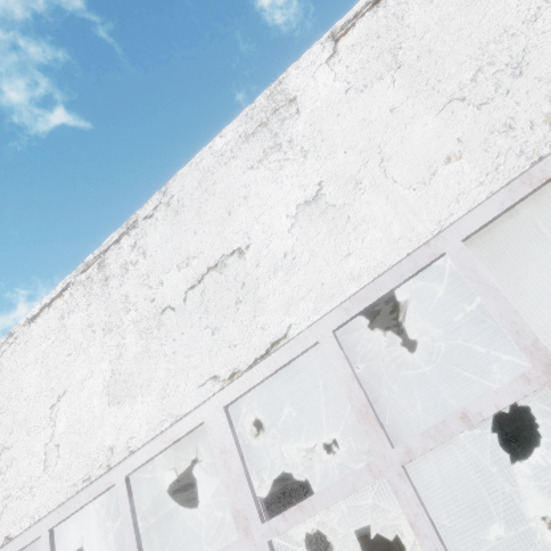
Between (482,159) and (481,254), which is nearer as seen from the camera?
(482,159)

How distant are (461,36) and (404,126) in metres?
0.95

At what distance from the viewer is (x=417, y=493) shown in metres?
2.92

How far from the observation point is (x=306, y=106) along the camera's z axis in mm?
4530

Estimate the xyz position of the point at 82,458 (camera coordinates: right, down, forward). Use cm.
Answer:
(-211, 203, 491)

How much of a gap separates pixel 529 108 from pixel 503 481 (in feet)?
62.3

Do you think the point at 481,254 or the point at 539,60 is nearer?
the point at 539,60

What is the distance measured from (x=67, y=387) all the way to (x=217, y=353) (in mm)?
2396

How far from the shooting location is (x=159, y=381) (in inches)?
180

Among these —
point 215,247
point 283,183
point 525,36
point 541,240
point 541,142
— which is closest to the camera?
point 541,142

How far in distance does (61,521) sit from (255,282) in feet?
11.4

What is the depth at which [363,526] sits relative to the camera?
9.16m

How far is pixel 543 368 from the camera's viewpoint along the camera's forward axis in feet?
8.70

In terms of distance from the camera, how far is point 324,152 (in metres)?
4.20

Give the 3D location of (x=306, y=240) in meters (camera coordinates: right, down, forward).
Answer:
(0.30, -0.33, 4.02)

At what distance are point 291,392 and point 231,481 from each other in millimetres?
6988

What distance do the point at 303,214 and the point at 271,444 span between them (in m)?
11.5

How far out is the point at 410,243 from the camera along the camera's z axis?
3400 millimetres

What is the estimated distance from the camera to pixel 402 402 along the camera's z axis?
1712 centimetres

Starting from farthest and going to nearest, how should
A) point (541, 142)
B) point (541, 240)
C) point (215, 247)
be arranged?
point (541, 240), point (215, 247), point (541, 142)

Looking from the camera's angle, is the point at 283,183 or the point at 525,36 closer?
the point at 525,36

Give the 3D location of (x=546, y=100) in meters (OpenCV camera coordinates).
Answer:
(2.08, -1.35, 3.09)

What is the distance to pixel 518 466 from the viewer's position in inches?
674
